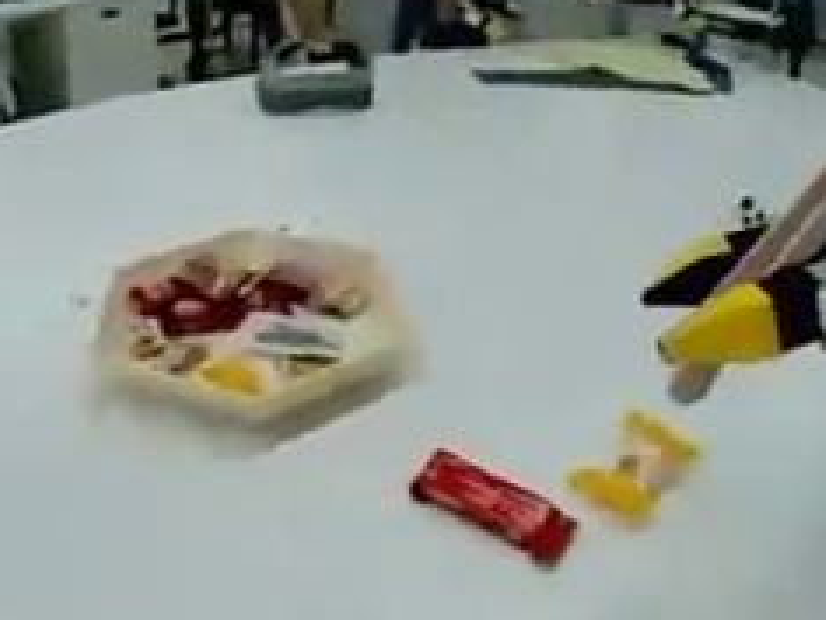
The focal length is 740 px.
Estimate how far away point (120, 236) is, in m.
0.631
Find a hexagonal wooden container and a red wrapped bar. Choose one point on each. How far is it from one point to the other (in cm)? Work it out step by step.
Hexagonal wooden container: at (253, 324), depth: about 47.6 cm
Red wrapped bar: at (488, 509), depth: about 35.8 cm
Offset across the image: about 16.7 cm
Depth offset = 47.6 - 35.8 = 11.8 cm
Distance = sqrt(offset across the image^2 + depth offset^2) = sqrt(16.7^2 + 11.8^2) = 20.4 cm
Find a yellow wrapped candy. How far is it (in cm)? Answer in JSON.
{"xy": [631, 467], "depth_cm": 38.0}
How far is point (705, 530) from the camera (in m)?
0.362
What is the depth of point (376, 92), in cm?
110.4
